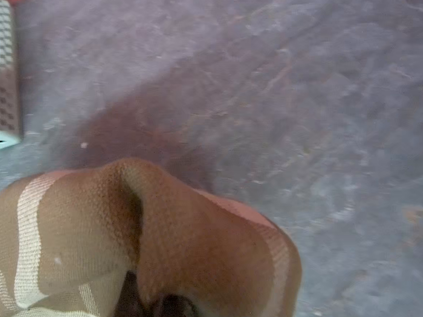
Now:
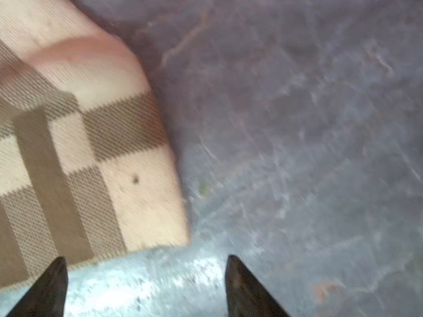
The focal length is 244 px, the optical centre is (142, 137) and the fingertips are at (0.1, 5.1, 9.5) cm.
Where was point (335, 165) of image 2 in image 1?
[392, 131]
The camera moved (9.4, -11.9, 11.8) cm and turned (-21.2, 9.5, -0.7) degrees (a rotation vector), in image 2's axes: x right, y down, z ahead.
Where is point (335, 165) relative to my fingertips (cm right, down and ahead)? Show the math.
Same point in image 1: (392, 131)
Lens distortion: small
Without the rotation = (392, 131) rotated by (21.2, -9.5, 0.7) degrees = (335, 46)
Shift in y = 46 - 165 = -119 px
Pixels from centre = 46 - 137 = -91 px
Depth = (focal length × move down - pixels from centre × move ahead) / shift = (244 × (-11.9) - (-91) × 11.8) / (-119) = (-2903.6 - (-1073.8)) / (-119) = -1829.8 / (-119) = 15.4 cm
Right of the camera = (x - centre x) × depth / focal length = (335 - 142) × 15.4 / 244 = 12.2 cm
Down from the camera = (y - centre y) × depth / focal length = (165 - 137) × 15.4 / 244 = 1.8 cm
Offset = (right, down, depth) - fingertips = (12.2, 1.8, 15.4) - (0.1, 5.1, 9.5) = (12.1, -3.3, 5.9) cm
If I closed now, would that point be between the fingertips? no
